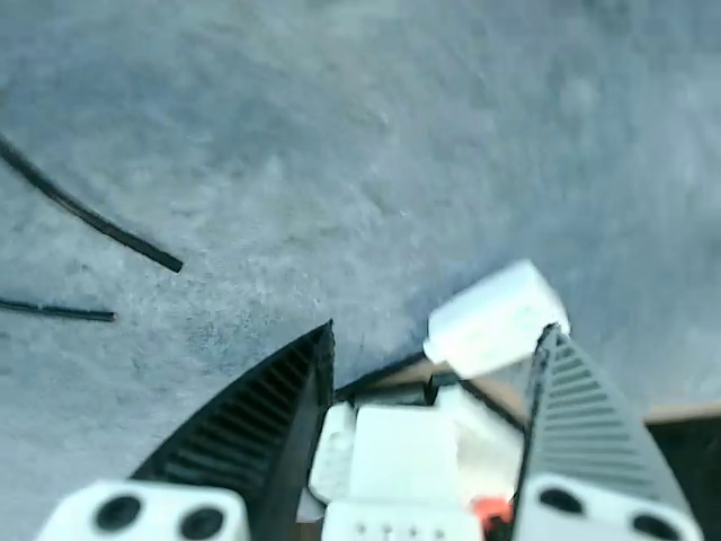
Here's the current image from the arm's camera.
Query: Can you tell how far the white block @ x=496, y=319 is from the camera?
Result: 20.2 centimeters.
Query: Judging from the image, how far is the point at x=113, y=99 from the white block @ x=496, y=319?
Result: 16.1 centimeters.
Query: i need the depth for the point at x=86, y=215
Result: 19.4 centimeters.
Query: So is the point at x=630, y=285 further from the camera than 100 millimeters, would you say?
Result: Yes.
